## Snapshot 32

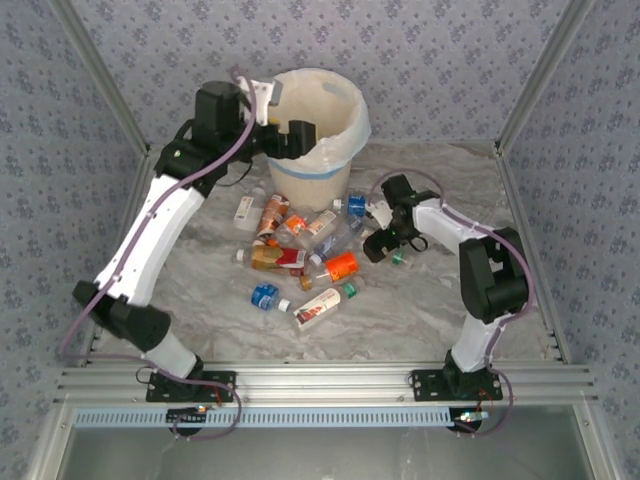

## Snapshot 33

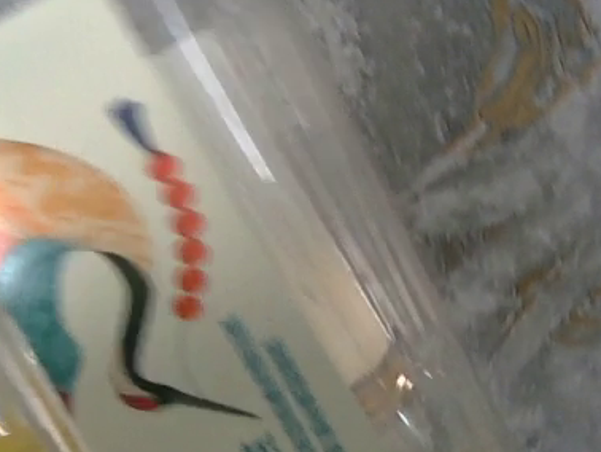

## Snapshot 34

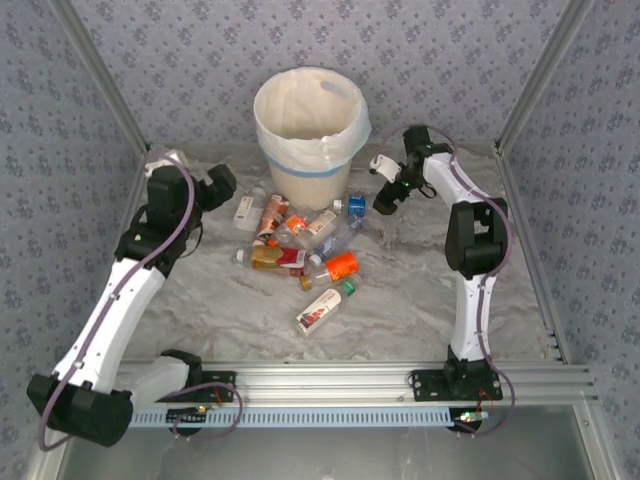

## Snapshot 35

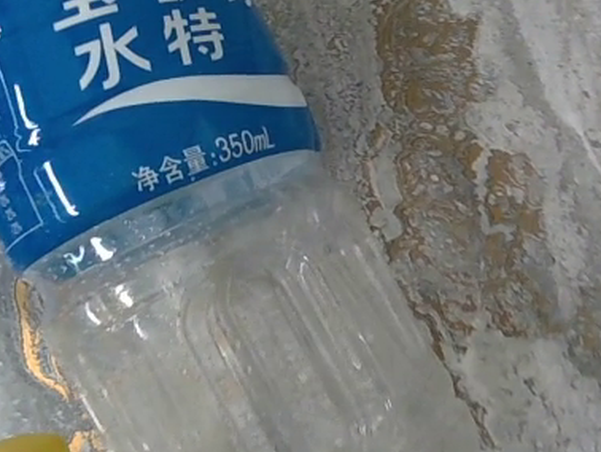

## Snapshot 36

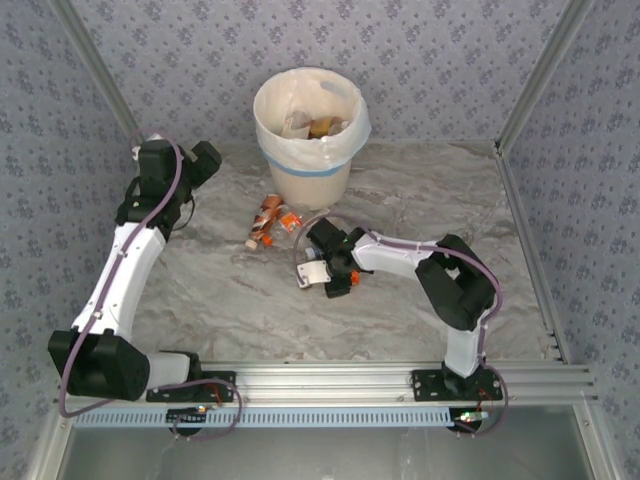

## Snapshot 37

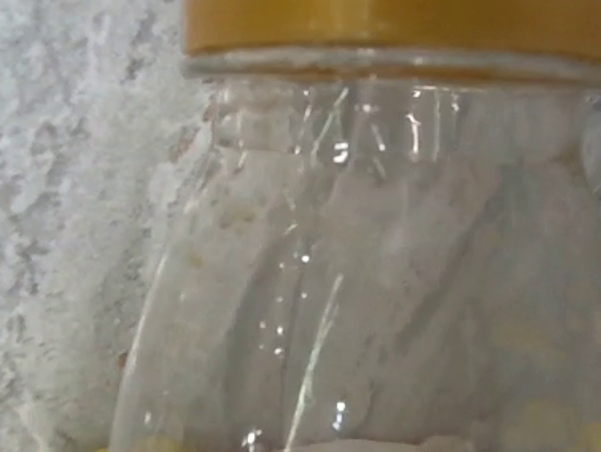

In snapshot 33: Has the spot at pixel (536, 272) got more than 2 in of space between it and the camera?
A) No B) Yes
B
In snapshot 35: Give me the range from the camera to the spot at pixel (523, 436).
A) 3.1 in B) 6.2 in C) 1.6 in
B
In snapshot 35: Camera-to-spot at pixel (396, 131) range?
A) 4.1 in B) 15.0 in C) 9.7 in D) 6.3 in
D
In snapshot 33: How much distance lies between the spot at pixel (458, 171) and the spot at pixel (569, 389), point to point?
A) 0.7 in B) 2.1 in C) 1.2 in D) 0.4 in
B
